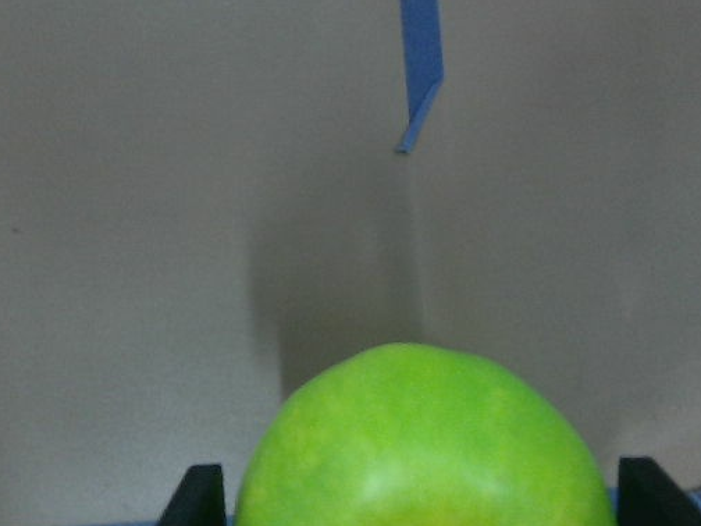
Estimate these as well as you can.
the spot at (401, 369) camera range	0.14 meters
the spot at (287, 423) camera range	0.14 meters
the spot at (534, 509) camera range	0.12 meters
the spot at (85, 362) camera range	0.18 meters
